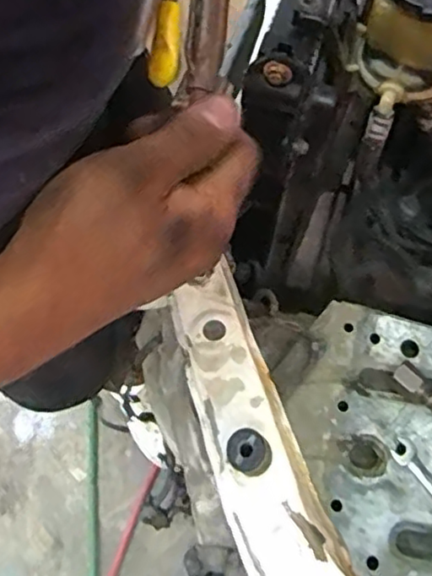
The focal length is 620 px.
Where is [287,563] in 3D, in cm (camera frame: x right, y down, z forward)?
(3.6, 13.6, 33.6)

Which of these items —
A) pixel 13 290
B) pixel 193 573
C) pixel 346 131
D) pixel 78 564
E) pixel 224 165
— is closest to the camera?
pixel 13 290

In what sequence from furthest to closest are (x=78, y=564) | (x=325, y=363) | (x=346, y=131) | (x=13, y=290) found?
(x=78, y=564) > (x=346, y=131) > (x=325, y=363) > (x=13, y=290)

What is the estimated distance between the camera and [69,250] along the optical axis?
0.251 m

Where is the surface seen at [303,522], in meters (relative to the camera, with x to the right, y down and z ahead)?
(0.046, 0.119, 0.344)

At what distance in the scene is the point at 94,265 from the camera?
0.827 ft

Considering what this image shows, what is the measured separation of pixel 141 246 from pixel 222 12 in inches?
5.00

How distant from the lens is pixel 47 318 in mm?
259

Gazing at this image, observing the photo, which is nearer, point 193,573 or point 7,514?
point 193,573

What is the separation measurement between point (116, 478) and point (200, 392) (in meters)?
0.856

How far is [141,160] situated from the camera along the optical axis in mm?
254

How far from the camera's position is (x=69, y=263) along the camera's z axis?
9.93 inches

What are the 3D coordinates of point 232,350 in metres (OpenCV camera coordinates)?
(0.010, 0.037, 0.394)

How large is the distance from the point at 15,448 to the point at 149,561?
12.19 inches

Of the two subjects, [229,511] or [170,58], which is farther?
[229,511]

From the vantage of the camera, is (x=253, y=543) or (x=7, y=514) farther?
(x=7, y=514)

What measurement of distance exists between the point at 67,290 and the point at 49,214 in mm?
32

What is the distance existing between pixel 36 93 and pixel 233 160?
12.4cm

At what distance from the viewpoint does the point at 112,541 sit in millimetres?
1135

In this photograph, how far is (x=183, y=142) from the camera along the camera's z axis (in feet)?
0.867

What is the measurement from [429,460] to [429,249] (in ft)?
0.910

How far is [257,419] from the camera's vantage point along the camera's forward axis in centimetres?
37.3

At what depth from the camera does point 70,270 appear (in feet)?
0.829
